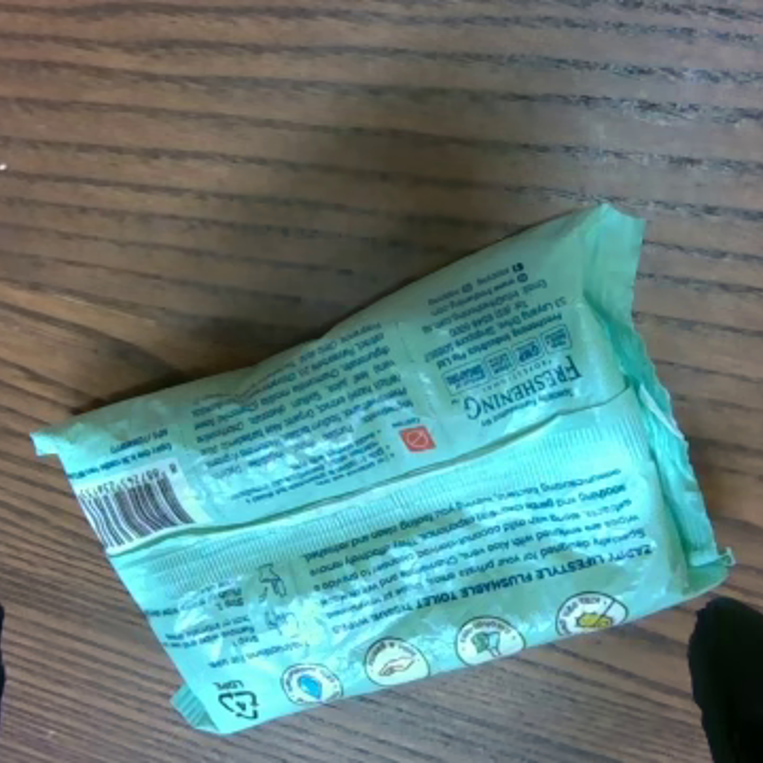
Q: If motion from the packet at (391, 507)'s position to the barcode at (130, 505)'s position continued one more equal step, would it end up to the right or left of the barcode?
A: left
Q: Suppose the packet at (391, 507) leans over sideways onto the barcode. Which side of the packet at (391, 507) should be propped, left or right, camera's view?
A: left
